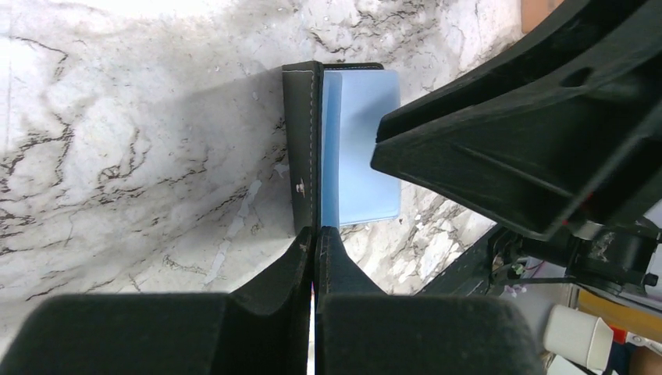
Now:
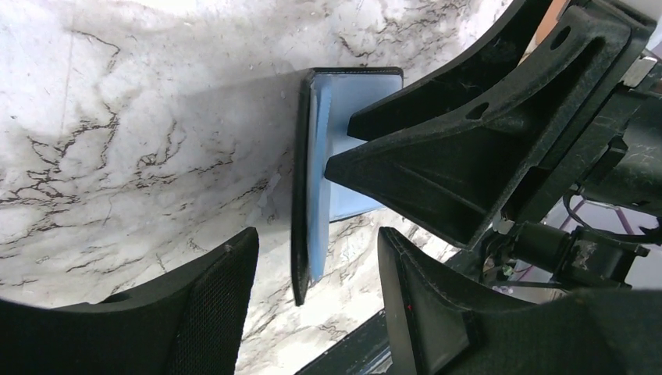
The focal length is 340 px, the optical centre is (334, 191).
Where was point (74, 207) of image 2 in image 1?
[29, 228]
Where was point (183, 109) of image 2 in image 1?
[145, 116]
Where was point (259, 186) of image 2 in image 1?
[238, 194]
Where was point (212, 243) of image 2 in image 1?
[192, 259]
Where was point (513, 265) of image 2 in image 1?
[524, 262]
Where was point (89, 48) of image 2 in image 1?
[31, 55]
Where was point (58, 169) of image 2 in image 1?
[6, 188]
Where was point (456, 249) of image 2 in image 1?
[461, 250]
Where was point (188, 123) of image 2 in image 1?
[152, 131]
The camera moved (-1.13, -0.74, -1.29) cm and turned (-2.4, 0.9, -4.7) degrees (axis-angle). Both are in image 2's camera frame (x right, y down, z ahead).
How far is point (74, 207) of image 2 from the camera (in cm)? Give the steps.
Same point in image 1: (29, 228)
Lens distortion: small
Corrected for the turn = (29, 228) rotated by (2.4, -0.9, 4.7) degrees = (18, 188)
Shift in x = 18 − 74 = -56 px
Pixels from centre = 18 − 334 = -316 px
Depth = (focal length × move right − pixels from centre × move ahead) ÷ shift = (340 × (-1.13) − (-316) × (-1.29)) ÷ (-56) = (-384.2 − 407.64) ÷ (-56) = -791.84 ÷ (-56) = 14.1 cm
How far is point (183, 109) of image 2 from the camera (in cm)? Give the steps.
Same point in image 1: (145, 116)
Lens distortion: small
Corrected for the turn = (145, 116) rotated by (2.4, -0.9, 4.7) degrees = (143, 84)
Shift in x = 143 − 183 = -40 px
Pixels from centre = 143 − 334 = -191 px
Depth = (focal length × move right − pixels from centre × move ahead) ÷ shift = (340 × (-1.13) − (-191) × (-1.29)) ÷ (-40) = (-384.2 − 246.39) ÷ (-40) = -630.59 ÷ (-40) = 15.8 cm
